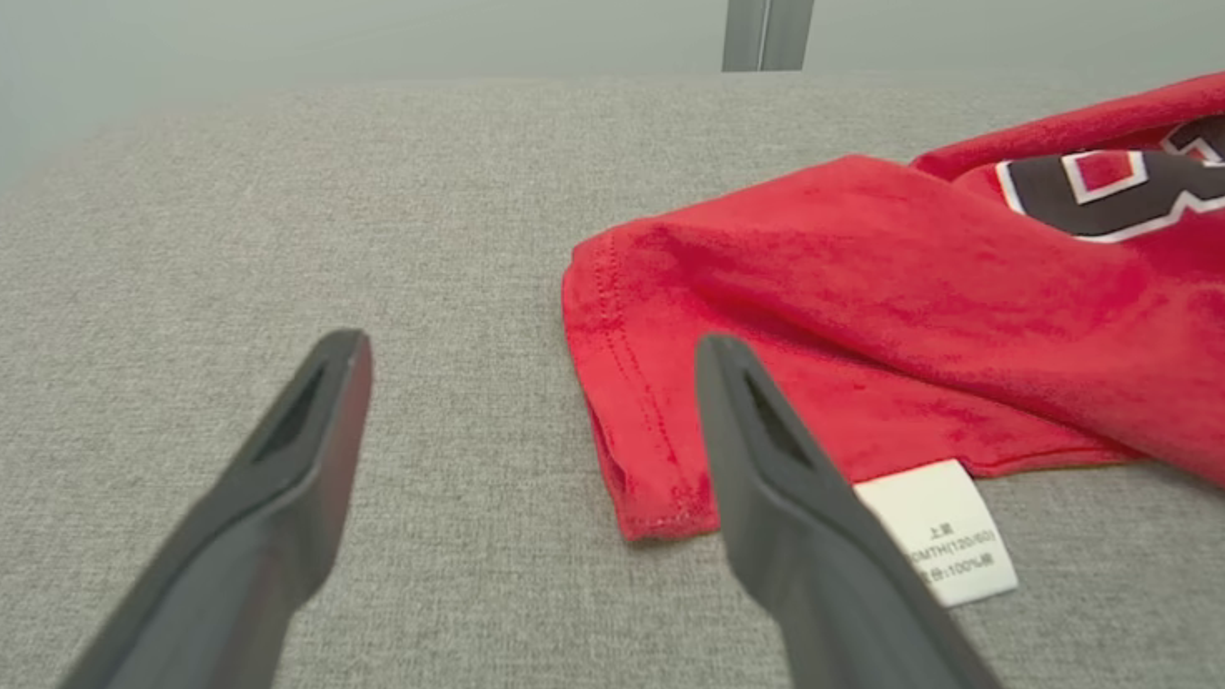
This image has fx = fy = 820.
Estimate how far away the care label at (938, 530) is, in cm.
17.7
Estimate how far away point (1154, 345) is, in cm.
20.3
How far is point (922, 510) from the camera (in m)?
0.19
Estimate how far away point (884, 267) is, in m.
0.23
